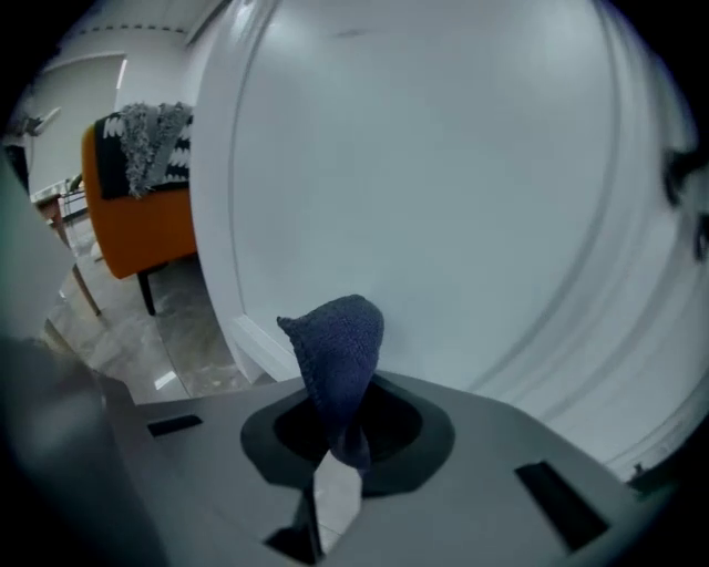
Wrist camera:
Calculate the distance from pixel (460, 371) to the dark blue cloth at pixel (338, 348). Report lengths in millimetres. Roughly is fine.
Answer:
~59 millimeters
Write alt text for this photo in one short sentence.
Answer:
A gripper holds a dark blue cloth in front of a white panelled surface, with an orange chair in the background.
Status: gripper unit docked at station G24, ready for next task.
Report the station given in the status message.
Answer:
G24
Quick one: depth of the dark blue cloth at pixel (338, 348)? Report lengths in millimetres. Roughly is fine.
Answer:
Depth: 72 millimeters.
Straight-line distance, pixel (415, 402) to pixel (255, 163)? Report lengths in millimetres. Roughly is fine.
Answer:
approx 149 millimeters
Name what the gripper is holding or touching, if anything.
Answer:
a dark blue cloth
Between pixel (496, 289) and pixel (293, 218), how far is it? Report lengths in millimetres. Roughly is fine.
Answer:
The distance is about 92 millimeters.
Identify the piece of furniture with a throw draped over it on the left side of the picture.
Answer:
an orange chair or sofa
